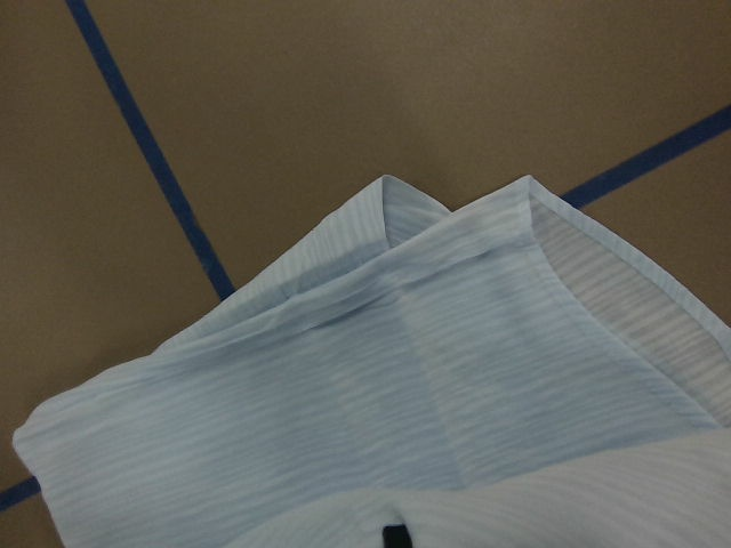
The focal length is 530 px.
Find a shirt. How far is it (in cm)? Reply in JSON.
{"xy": [377, 388], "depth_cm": 25.8}
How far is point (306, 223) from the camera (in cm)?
27.1
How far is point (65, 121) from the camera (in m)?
0.29
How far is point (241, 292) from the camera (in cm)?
27.1
